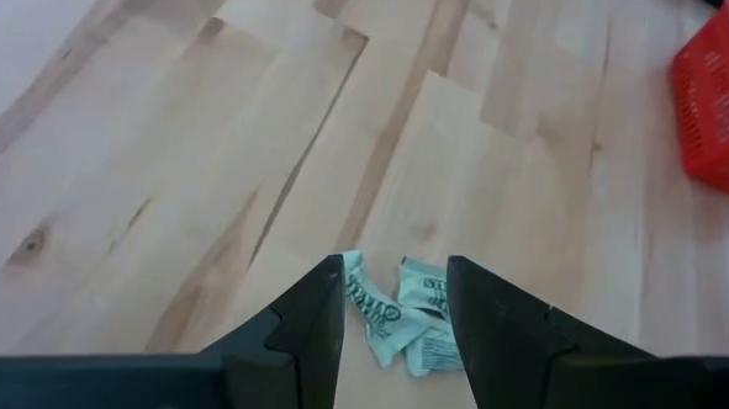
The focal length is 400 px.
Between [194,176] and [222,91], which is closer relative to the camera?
[194,176]

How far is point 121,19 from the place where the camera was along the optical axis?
0.214m

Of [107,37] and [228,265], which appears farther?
[107,37]

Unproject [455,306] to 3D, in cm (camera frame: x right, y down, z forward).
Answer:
(2.2, 2.5, 9.7)

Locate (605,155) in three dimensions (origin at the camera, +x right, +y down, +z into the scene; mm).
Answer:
(173, -35, 287)

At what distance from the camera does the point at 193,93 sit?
211mm

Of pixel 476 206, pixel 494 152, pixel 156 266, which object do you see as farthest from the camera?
pixel 494 152

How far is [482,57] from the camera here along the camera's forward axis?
0.289 meters

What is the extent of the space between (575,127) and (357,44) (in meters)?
0.168

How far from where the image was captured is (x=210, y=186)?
195 millimetres

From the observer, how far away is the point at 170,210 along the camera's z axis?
7.28 inches

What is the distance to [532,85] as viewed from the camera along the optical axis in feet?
0.960

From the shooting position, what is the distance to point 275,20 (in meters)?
0.246

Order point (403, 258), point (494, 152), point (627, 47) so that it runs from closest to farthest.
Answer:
1. point (403, 258)
2. point (494, 152)
3. point (627, 47)

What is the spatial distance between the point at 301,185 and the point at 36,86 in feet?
0.441

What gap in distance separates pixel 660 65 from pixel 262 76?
34.9cm

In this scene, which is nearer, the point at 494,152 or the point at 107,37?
the point at 107,37

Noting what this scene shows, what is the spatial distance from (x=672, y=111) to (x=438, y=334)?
299 mm

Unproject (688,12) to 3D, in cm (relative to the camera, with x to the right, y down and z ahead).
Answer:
(33.0, -19.5, 40.5)

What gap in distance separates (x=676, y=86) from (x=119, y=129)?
1.368 feet

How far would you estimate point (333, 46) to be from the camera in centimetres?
25.1

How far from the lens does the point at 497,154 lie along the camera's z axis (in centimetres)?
25.7

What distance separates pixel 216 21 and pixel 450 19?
0.166m
